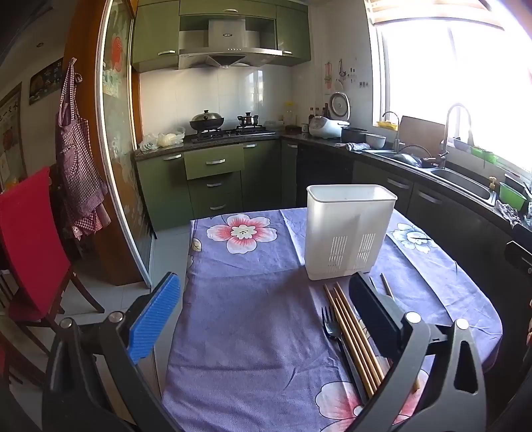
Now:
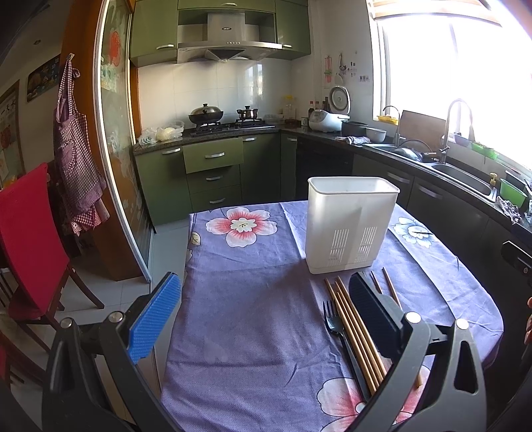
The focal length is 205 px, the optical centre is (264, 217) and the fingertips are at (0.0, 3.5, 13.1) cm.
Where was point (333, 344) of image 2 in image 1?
[332, 349]
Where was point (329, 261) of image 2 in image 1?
[328, 267]
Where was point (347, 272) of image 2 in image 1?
[346, 277]
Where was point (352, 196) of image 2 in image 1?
[351, 203]
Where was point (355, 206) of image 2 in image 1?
[354, 213]
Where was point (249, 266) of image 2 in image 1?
[249, 272]
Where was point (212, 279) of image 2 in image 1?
[213, 285]
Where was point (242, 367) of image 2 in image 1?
[242, 371]
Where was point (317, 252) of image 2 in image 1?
[316, 259]
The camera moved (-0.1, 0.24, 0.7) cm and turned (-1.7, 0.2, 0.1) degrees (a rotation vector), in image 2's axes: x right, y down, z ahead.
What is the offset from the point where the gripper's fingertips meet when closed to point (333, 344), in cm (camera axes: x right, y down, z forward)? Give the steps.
In image 1: (332, 349)
Lens distortion: too large to triangulate
Depth by eye ≈ 22.6 cm
Right of the camera ≈ 9.4 cm
Down from the camera ≈ 17.0 cm
Offset = (right, down, depth) - fingertips = (9.4, 17.0, 22.6) - (0.0, 3.5, 13.1) = (9.4, 13.5, 9.5) cm
Between the fingers? no
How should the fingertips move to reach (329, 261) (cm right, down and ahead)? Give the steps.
In image 1: (328, 267)
Lens distortion: small
Corrected for the turn = (328, 267) rotated by (1.7, -0.2, -0.1) degrees = (327, 260)
Parallax in x = 327 - 329 = -2 px, too small to triangulate
Depth by eye ≈ 32.8 cm
Right of the camera ≈ 11.0 cm
Down from the camera ≈ 7.3 cm
Offset = (right, down, depth) - fingertips = (11.0, 7.3, 32.8) - (0.0, 3.5, 13.1) = (11.0, 3.8, 19.7) cm
Between the fingers? no
